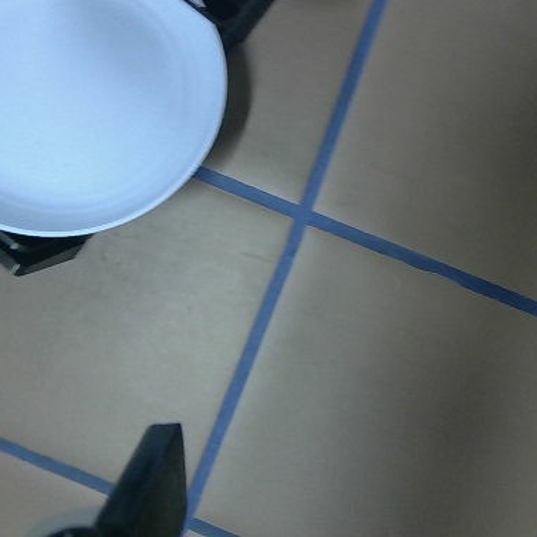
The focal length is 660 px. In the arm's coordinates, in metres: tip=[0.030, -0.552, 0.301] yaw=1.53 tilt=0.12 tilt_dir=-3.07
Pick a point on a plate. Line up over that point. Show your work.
Plate: pixel (53, 85)
Where the gripper would land: (357, 280)
Gap right in the image ≈ -0.205 m
Gap up in the image ≈ 0.138 m
Image right, in the arm's axes = (cos(yaw), sin(yaw)) = (cos(1.53), sin(1.53)) = (0.041, 0.999)
Image up, in the arm's axes = (-sin(yaw), cos(yaw)) = (-0.999, 0.041)
Move = gap right × image right + gap up × image up = -0.205 × (0.041, 0.999) + 0.138 × (-0.999, 0.041) = (-0.146, -0.199) m
Target = tip + move = (0.030, -0.552) + (-0.146, -0.199) = (-0.116, -0.751) m
Length of the move = √((-0.146)² + (-0.199)²) = 0.247 m
Lined up already (within 0.02 m)? 0.247 ≥ 0.02, so no
